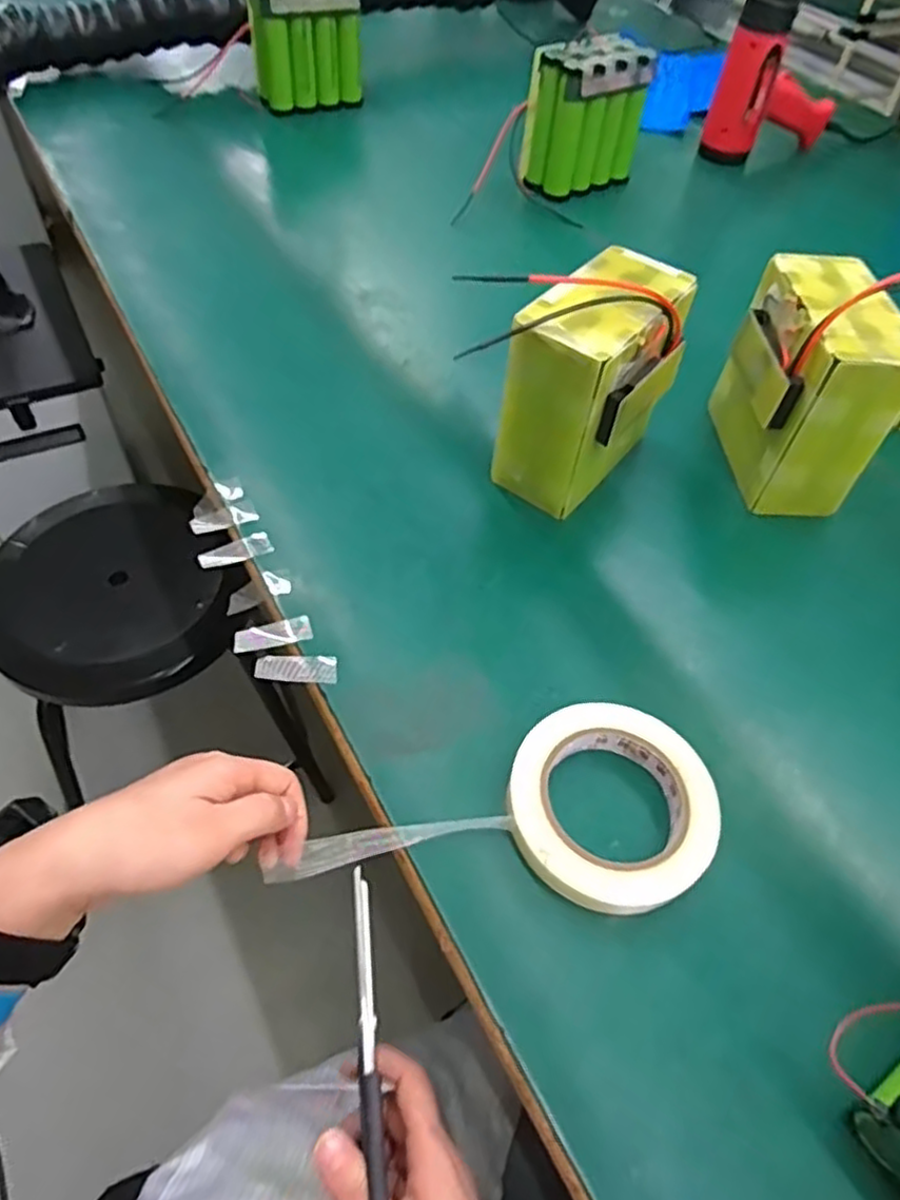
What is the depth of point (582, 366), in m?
0.505
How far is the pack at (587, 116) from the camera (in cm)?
89.9
